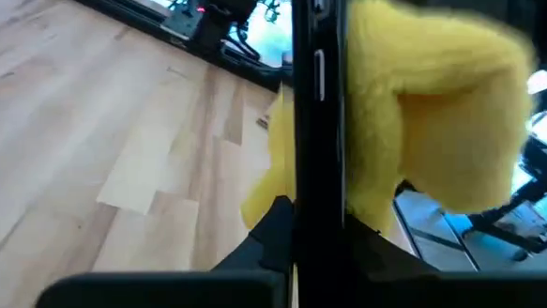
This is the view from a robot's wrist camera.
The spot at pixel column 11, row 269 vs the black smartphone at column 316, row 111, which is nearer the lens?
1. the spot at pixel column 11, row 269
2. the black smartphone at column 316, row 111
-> 2.
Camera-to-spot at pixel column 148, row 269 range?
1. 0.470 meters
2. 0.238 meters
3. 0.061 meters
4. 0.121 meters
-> 2.
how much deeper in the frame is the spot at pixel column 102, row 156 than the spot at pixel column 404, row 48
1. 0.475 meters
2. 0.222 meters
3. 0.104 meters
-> 2.
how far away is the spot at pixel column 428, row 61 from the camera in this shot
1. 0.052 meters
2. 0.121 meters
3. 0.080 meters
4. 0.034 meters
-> 3.
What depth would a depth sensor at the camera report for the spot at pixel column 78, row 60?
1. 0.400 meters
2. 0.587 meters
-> 1.
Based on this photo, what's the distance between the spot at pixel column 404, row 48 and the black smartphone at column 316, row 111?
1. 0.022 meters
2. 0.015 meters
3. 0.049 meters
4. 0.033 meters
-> 4.
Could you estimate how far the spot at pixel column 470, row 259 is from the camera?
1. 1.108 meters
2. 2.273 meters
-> 2.
